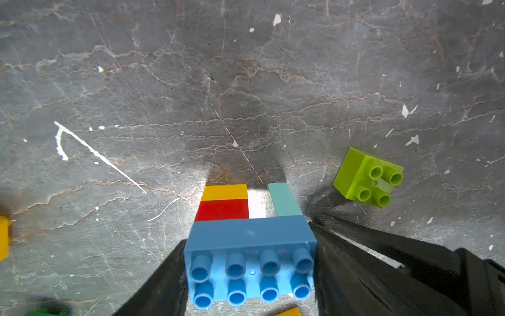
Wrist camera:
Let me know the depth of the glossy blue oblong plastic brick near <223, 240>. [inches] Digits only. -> 3.2
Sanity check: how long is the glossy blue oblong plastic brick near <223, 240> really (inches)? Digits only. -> 2.3
